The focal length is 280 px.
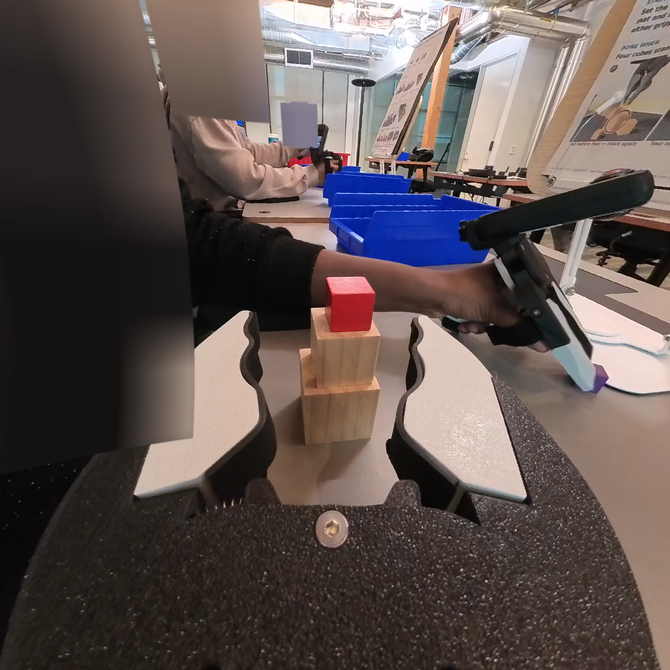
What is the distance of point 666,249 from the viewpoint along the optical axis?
3.861 ft

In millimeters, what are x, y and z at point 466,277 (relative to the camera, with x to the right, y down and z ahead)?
(134, -59, 287)

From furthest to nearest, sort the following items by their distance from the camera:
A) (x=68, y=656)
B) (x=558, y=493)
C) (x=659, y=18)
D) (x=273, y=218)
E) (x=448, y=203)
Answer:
(x=273, y=218) > (x=448, y=203) > (x=659, y=18) > (x=558, y=493) > (x=68, y=656)

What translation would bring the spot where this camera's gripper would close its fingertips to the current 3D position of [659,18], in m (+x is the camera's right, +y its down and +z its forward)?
(0.323, -0.306, 0.137)

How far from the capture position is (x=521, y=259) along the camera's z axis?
0.24 m

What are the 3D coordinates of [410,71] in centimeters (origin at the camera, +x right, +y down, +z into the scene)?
(32.7, -114.8, 122.4)

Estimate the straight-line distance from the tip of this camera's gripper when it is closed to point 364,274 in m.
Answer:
0.17

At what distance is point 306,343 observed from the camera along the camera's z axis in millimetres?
315

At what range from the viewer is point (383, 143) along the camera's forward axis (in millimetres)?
1301

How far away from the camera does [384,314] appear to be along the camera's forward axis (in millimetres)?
378

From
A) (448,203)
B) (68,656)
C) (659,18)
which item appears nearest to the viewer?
(68,656)

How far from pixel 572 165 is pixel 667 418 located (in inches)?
11.53

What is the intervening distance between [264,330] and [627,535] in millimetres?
328

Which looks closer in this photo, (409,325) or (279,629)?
(279,629)

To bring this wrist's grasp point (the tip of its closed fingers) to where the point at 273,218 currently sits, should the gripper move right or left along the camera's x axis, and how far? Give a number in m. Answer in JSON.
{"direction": "left", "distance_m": 0.173}

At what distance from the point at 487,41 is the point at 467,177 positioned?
4169 mm

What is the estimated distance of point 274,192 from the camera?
100.1 centimetres

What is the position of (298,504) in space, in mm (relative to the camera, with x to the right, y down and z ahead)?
(-22, 103, 171)

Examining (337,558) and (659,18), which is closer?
(337,558)

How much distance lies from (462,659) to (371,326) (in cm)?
14.4

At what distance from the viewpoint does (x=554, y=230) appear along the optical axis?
7.598 feet

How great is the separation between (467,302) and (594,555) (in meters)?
0.26

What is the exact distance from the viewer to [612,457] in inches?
8.19

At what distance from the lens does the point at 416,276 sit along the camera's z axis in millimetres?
288

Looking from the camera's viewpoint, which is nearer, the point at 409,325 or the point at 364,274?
the point at 364,274

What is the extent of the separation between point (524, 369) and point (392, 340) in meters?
0.14

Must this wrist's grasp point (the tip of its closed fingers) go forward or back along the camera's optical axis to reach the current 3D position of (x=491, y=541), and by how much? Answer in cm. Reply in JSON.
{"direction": "back", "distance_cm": 9.6}
